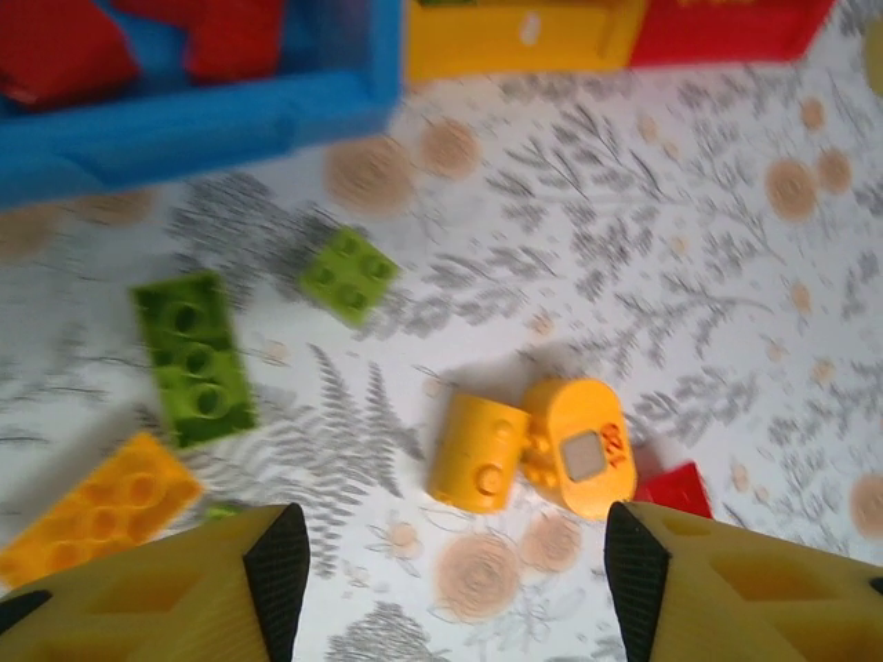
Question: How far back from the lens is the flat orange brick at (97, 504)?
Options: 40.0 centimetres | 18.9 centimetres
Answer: 18.9 centimetres

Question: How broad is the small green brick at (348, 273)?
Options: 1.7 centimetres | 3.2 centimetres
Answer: 3.2 centimetres

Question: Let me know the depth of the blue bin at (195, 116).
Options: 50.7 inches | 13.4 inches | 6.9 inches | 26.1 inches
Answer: 6.9 inches

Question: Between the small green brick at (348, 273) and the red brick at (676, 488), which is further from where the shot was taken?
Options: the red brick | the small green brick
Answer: the red brick

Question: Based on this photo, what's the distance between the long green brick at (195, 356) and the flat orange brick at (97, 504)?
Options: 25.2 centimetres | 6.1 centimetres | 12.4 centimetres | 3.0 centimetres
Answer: 6.1 centimetres

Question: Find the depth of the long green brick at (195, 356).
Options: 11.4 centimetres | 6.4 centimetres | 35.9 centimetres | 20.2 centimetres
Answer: 20.2 centimetres

